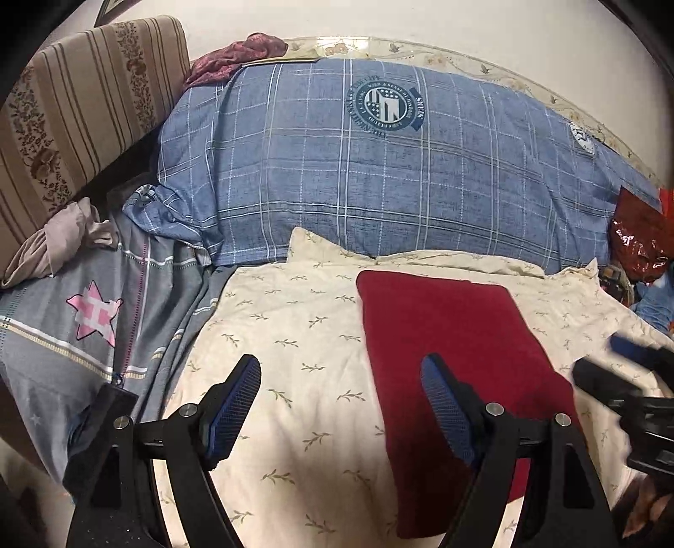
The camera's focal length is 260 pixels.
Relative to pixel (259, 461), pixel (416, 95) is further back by 24 centimetres.
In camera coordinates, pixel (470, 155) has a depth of 43 centimetres.
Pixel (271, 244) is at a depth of 49 centimetres.
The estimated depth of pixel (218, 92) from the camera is 41 centimetres.
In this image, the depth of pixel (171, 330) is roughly 29 centimetres.
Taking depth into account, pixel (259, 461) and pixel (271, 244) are 40 centimetres apart.
